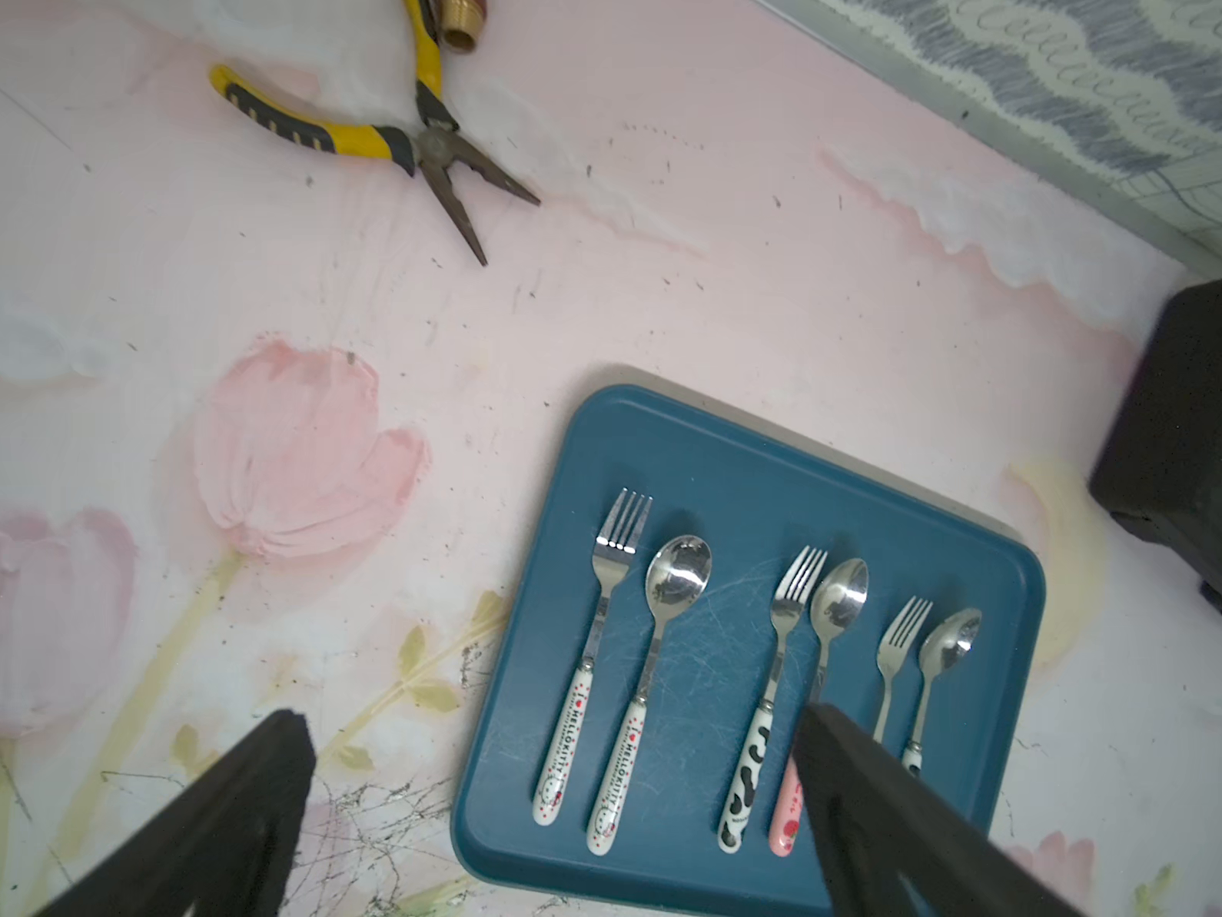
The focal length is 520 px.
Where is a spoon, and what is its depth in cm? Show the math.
Location: (678, 573)
Opposite edges: (589, 818), (691, 536)
Size in pixels = √((691 − 589)² + (818 − 536)²) = 300 px
Actual size ≈ 16.4 cm
Depth = focal length × actual size ÷ size in pixels = 520 × 16.4 ÷ 300 = 28.4 cm
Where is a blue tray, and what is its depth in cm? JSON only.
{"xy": [744, 492], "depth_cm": 32.4}
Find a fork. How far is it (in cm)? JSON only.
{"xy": [616, 540], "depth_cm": 29.9}
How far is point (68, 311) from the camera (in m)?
0.243
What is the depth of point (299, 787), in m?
0.093
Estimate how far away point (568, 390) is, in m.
0.300
